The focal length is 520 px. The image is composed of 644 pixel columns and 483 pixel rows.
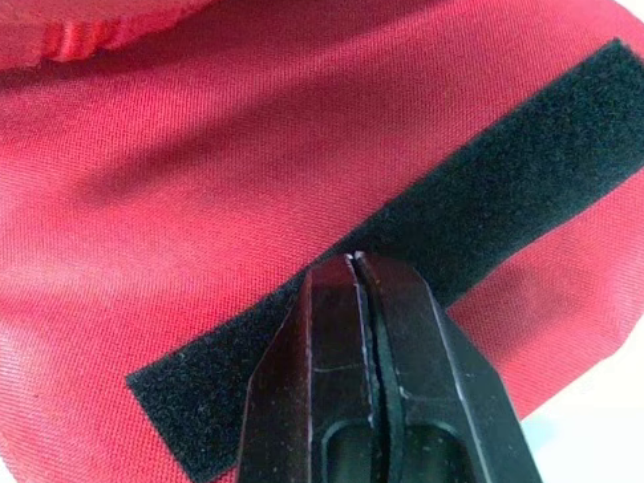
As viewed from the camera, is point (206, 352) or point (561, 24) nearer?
point (206, 352)

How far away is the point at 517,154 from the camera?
109mm

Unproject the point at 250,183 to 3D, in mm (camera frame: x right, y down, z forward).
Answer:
(-15, -12, 107)

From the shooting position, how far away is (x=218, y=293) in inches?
3.83

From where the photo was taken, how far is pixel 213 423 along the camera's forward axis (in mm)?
88

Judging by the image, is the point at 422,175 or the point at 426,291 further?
the point at 422,175

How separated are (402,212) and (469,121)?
0.026 metres

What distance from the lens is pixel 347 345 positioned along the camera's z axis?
2.60 inches

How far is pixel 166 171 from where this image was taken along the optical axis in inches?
4.19

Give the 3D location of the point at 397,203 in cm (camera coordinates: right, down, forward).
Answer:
(1.5, -0.8, 10.5)

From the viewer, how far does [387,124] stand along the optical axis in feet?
0.367

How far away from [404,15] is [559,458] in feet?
0.346

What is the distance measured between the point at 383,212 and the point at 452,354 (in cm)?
4.4

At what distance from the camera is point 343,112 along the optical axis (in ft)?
0.369

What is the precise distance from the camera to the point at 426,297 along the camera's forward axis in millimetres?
76

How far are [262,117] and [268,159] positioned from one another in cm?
1.0

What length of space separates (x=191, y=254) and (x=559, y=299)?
74 millimetres

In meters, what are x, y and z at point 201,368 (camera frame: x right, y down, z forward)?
(-0.022, 0.022, 0.091)

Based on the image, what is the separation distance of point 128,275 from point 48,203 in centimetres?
2.4

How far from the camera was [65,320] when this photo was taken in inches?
3.70
